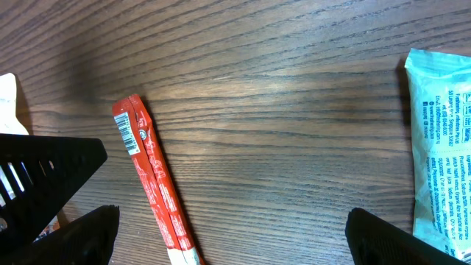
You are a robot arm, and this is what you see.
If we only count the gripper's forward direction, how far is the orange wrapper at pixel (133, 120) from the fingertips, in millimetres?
Close to 91 mm.
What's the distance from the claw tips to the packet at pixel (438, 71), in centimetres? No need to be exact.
I'd put it at 11 cm.
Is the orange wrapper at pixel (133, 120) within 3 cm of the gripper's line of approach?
Nope
